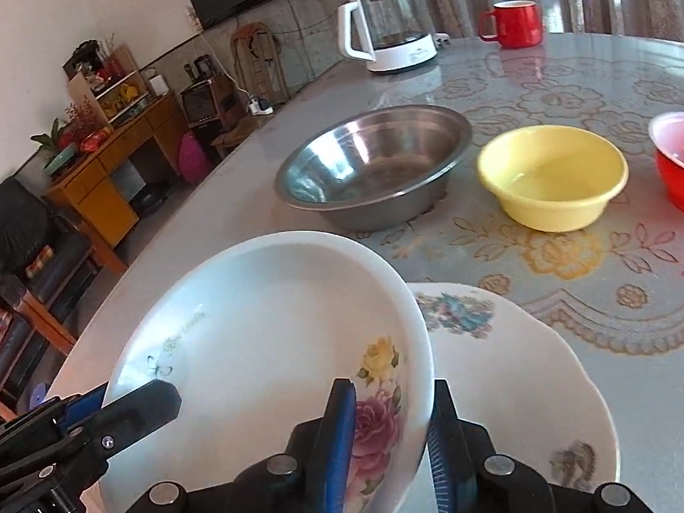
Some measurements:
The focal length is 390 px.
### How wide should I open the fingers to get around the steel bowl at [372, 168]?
15.6 cm

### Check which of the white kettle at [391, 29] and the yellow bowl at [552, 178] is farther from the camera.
the white kettle

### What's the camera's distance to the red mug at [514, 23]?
55.6 cm

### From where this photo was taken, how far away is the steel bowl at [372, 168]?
36.8 cm

